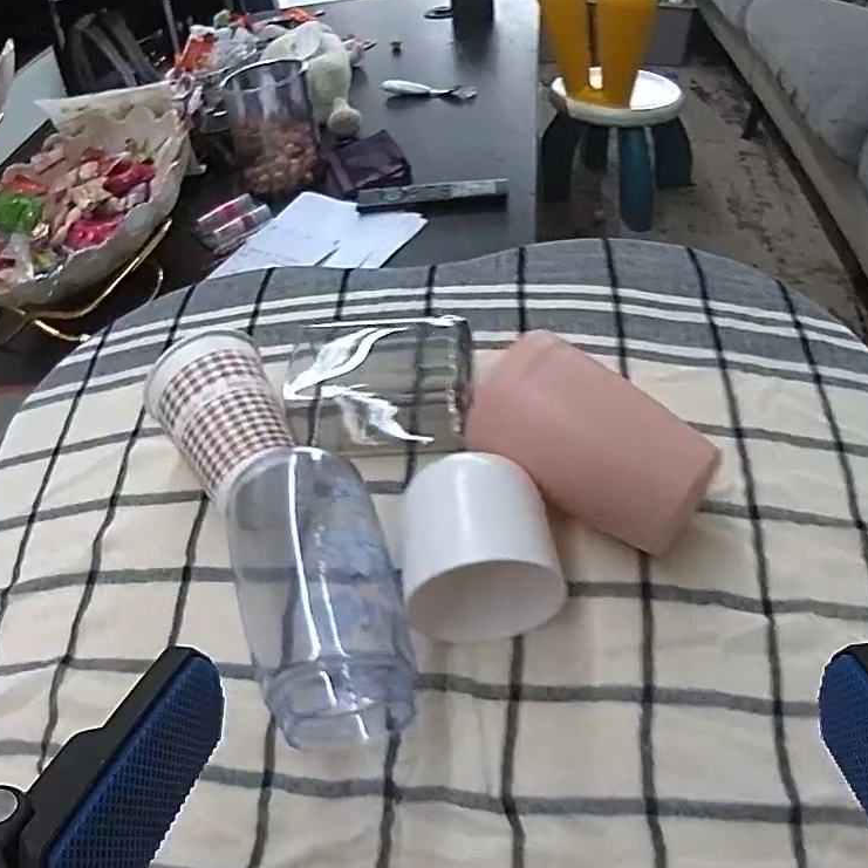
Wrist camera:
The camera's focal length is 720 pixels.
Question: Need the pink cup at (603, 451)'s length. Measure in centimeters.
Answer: Around 11.4 centimeters long.

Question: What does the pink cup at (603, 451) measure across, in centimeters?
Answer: Approximately 6.5 centimeters.

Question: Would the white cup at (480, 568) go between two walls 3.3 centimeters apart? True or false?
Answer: False

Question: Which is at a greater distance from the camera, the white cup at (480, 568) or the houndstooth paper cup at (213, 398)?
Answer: The houndstooth paper cup, by depth.

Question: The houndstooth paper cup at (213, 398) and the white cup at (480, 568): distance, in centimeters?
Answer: It's about 16.9 centimeters.

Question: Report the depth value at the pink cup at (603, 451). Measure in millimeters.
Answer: 314 millimeters from the camera.

